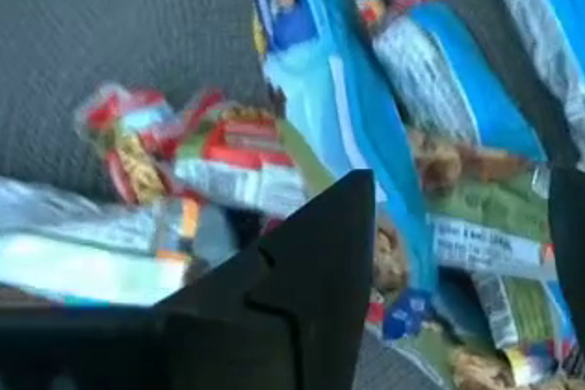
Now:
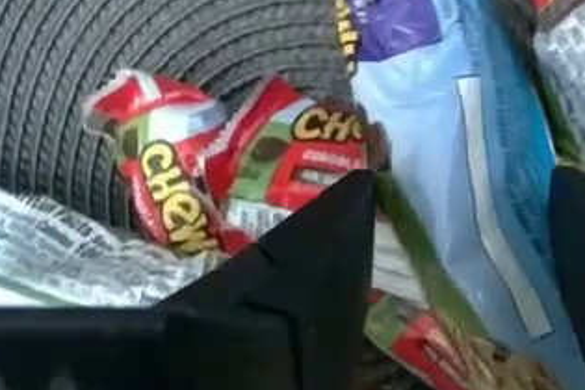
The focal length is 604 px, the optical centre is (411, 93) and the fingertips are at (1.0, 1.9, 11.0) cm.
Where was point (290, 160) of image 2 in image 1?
[219, 130]
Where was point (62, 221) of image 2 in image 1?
[57, 196]
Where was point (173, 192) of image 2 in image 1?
[138, 164]
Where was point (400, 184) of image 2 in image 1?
[292, 123]
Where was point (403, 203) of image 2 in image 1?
[295, 134]
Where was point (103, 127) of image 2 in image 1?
[90, 133]
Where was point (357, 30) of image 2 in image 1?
[266, 38]
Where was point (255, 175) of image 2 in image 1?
[194, 142]
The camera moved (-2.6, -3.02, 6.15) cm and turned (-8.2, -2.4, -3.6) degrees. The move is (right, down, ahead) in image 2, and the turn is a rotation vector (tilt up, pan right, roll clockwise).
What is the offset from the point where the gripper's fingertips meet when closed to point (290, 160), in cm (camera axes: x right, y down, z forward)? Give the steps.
Same point in image 1: (219, 130)
Lens distortion: small
Without the rotation = (219, 130) rotated by (8.2, 2.4, 3.6) degrees = (247, 32)
Shift in y = 32 - 160 = -128 px
Pixels from centre = 32 - 93 = -61 px
Depth = (focal length * move down - pixels from centre * move ahead) / shift = (604 * (-3.02) - (-61) * 6.15) / (-128) = (-1824.08 - (-375.15)) / (-128) = -1448.93 / (-128) = 11.3 cm
Right of the camera = (x - centre x) * depth / focal length = (290 - 411) * 11.3 / 604 = -2.3 cm
Down from the camera = (y - centre y) * depth / focal length = (160 - 93) * 11.3 / 604 = 1.3 cm
From the fingertips = (right, down, depth) - fingertips = (-2.3, 1.3, 11.3) - (1.0, 1.9, 11.0) = (-3.3, -0.6, 0.3) cm
Between the fingers? maybe
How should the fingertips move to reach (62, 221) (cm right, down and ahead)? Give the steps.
Same point in image 1: (57, 196)
Lens distortion: small
Without the rotation = (57, 196) rotated by (8.2, 2.4, 3.6) degrees = (91, 86)
Shift in y = 86 - 221 = -135 px
Pixels from centre = 86 - 93 = -7 px
Depth = (focal length * move down - pixels from centre * move ahead) / shift = (604 * (-3.02) - (-7) * 6.15) / (-135) = (-1824.08 - (-43.05)) / (-135) = -1781.03 / (-135) = 13.2 cm
Right of the camera = (x - centre x) * depth / focal length = (62 - 411) * 13.2 / 604 = -7.6 cm
Down from the camera = (y - centre y) * depth / focal length = (221 - 93) * 13.2 / 604 = 2.8 cm
From the fingertips = (right, down, depth) - fingertips = (-7.6, 2.8, 13.2) - (1.0, 1.9, 11.0) = (-8.6, 0.9, 2.2) cm
Between the fingers? no
